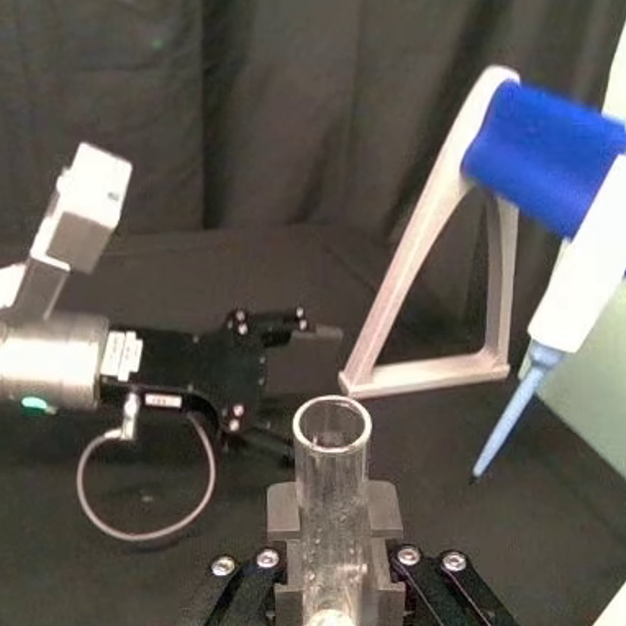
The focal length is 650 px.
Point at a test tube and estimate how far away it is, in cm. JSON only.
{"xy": [333, 425], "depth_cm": 14.1}
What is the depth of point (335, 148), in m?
0.813
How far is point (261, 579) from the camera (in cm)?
12.8
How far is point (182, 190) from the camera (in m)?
0.780
